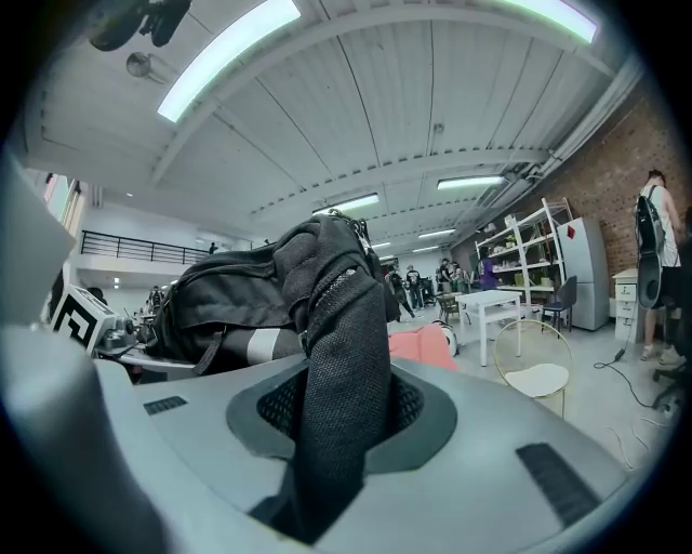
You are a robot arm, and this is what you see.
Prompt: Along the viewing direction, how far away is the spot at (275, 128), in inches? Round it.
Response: I'd estimate 53 in.

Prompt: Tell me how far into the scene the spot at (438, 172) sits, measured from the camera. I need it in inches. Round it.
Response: It's roughly 94 in from the lens.

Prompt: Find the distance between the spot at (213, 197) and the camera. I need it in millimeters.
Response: That's 2199 mm.

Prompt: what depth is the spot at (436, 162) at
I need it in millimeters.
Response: Depth: 1991 mm.

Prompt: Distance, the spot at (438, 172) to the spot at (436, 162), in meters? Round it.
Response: They're about 0.49 m apart.

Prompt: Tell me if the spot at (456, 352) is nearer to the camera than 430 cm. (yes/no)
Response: yes

